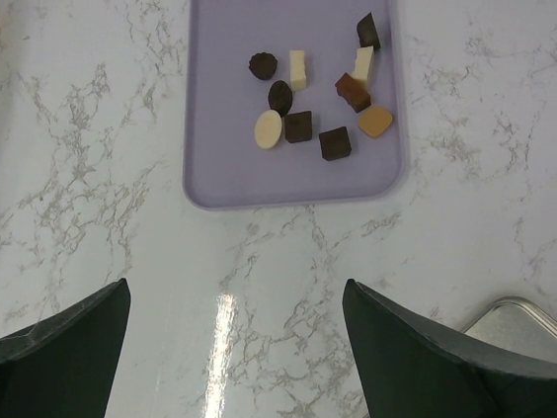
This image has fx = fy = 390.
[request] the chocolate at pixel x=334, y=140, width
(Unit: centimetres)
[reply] 2.6 cm
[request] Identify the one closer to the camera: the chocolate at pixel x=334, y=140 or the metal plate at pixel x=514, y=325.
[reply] the metal plate
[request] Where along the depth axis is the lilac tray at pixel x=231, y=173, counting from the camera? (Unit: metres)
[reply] 0.409 m
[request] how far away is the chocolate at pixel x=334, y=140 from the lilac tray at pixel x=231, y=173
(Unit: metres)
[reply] 0.110 m
